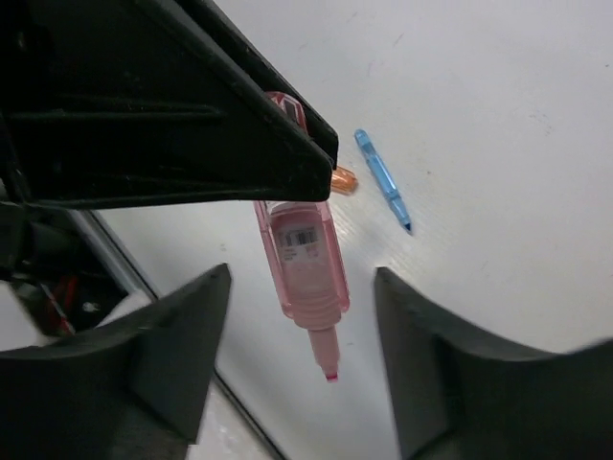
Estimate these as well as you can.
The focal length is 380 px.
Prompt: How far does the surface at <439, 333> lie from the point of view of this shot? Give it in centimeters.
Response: 8.3 cm

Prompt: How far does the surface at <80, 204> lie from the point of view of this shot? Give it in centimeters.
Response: 10.0 cm

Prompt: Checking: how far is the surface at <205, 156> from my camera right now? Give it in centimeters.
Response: 10.5 cm

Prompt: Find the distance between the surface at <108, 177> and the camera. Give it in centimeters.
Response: 10.4 cm

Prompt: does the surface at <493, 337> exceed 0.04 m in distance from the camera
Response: Yes

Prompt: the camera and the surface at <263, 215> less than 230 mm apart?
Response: Yes

